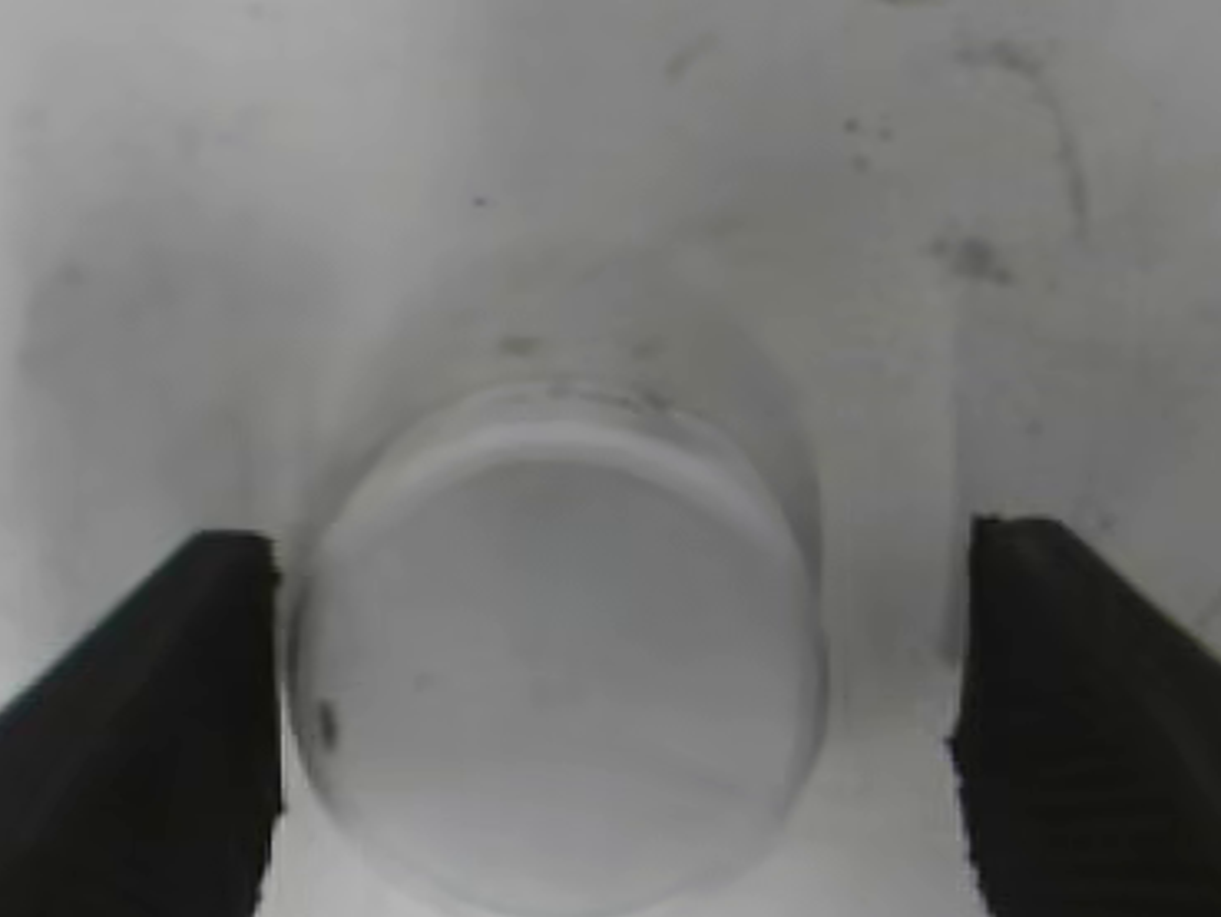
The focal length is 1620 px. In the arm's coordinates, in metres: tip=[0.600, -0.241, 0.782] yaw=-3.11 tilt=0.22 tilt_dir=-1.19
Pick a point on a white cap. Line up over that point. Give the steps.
White cap: at (557, 650)
Going straight down, the gripper lands at: (624, 644)
Gap right in the picture ≈ -0.005 m
Gap up in the picture ≈ 0.004 m
Picture right, in the arm's axes = (cos(yaw), sin(yaw)) = (cos(-3.11), sin(-3.11)) = (-1.000, -0.032)
Picture up, in the arm's axes = (-sin(yaw), cos(yaw)) = (0.032, -1.000)
Move = gap right · picture right + gap up · picture up = -0.005 · (-1.000, -0.032) + 0.004 · (0.032, -1.000) = (0.005, -0.004) m
Goal = tip + move = (0.600, -0.241) + (0.005, -0.004) = (0.605, -0.245) m
Length of the move = √(0.005² + (-0.004)²) = 0.006 m
Lined up already (within 0.02 m)? 0.006 < 0.02, so yes
